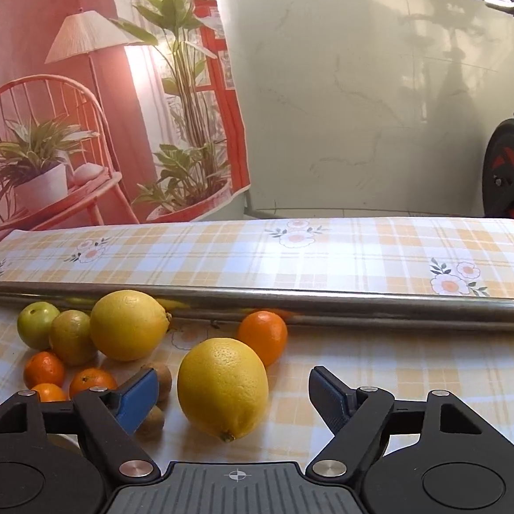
Hooking the kiwi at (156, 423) and towing it leftward across the picture would take it which way, toward the centre or away from the centre?
away from the centre
Would lifting the kiwi straight up in the picture leave it on the left side of the image?
yes
